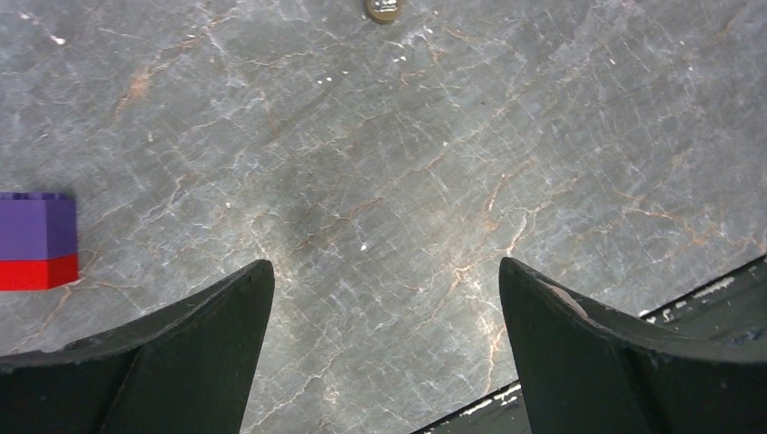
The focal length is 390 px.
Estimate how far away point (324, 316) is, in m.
0.306
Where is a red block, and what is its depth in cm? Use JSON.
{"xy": [24, 275], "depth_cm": 24.2}
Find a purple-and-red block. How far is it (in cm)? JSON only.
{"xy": [38, 214], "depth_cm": 24.1}
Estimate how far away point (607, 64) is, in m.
0.336
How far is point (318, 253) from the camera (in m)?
0.303
